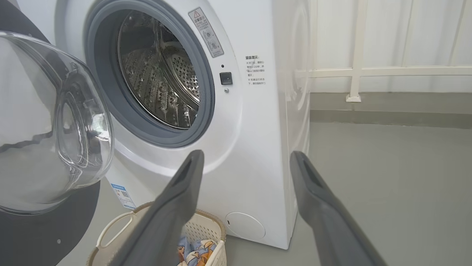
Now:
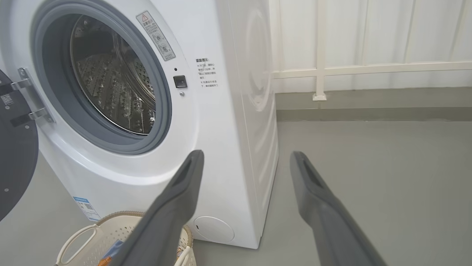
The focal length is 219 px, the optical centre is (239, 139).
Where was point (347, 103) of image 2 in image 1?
[383, 105]
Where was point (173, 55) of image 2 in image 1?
[221, 52]
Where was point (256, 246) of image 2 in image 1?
[286, 247]
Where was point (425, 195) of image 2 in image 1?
[469, 208]
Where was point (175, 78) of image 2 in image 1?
[221, 74]
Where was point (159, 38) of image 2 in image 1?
[209, 34]
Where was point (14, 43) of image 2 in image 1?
[68, 36]
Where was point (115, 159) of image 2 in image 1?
[154, 151]
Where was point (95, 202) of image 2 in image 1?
[131, 191]
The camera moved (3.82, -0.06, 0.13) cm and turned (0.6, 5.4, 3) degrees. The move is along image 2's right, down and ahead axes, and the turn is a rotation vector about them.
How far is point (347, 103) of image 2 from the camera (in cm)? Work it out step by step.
Match in image 1: (383, 105)
Lens distortion: small
Corrected for the turn = (383, 105) rotated by (-0.6, -5.4, -3) degrees = (353, 103)
Shift in x = 353 - 347 = 6 px, too small to triangulate
Depth by eye: about 114.9 cm
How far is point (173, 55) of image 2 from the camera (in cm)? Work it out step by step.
Match in image 1: (221, 52)
Lens distortion: small
Corrected for the turn = (221, 52) rotated by (-0.6, -5.4, -3) degrees = (196, 55)
Shift in x = 196 - 173 = 23 px
Pixels from centre = 196 - 239 = -43 px
Depth = (focal length * move right - pixels from centre * move ahead) / shift = (219 * 3.82 - (-43) * 0.13) / 23 = (836.58 - (-5.59)) / 23 = 842.17 / 23 = 36.6 cm
